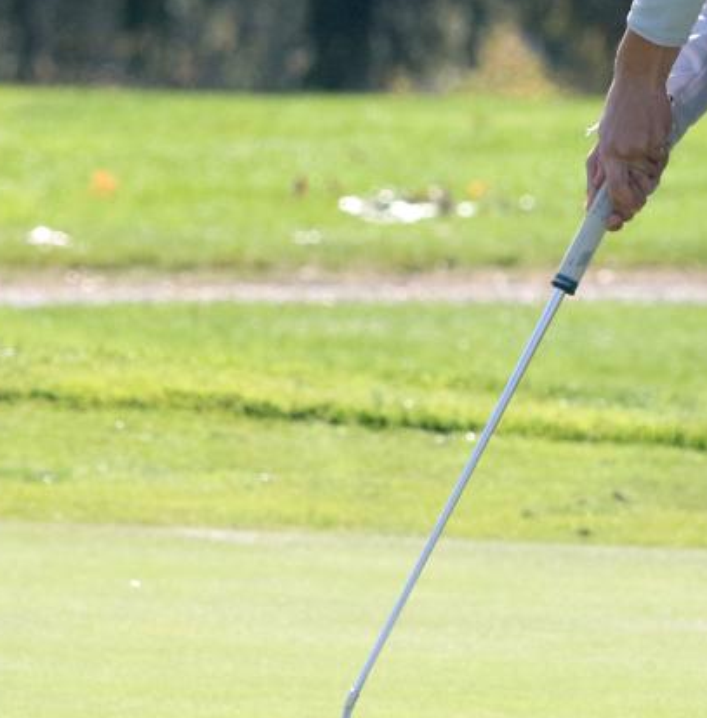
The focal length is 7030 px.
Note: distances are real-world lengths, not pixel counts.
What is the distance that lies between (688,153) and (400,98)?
10.0m

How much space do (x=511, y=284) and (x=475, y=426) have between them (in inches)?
521

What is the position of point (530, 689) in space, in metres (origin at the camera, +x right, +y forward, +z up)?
(0.29, 11.34, -0.53)

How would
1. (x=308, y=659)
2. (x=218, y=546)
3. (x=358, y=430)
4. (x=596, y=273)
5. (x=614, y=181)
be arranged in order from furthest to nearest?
(x=596, y=273)
(x=358, y=430)
(x=218, y=546)
(x=308, y=659)
(x=614, y=181)

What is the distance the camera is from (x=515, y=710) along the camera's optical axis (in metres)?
10.9

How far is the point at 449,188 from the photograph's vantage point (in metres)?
42.3

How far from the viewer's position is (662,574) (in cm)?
1560

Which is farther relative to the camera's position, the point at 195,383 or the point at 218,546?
the point at 195,383

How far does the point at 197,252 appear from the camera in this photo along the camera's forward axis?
3841 centimetres

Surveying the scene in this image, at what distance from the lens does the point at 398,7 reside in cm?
7661

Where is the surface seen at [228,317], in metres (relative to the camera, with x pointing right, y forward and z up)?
(-0.60, 33.61, 0.20)

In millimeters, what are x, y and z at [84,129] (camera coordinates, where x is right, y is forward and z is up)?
(-1856, 48464, 1580)

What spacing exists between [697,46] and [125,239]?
28781mm

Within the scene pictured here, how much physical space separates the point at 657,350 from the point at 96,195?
10.9m

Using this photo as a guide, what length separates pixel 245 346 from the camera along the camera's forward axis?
3167 cm

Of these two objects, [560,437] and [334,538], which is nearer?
[334,538]

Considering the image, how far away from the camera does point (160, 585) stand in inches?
562

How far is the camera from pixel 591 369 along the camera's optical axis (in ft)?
102

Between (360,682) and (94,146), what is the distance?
36.6 m

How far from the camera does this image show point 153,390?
2486 cm

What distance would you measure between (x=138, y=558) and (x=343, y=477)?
5.73 metres

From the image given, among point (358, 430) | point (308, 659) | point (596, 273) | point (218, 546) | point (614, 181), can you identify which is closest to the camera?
point (614, 181)
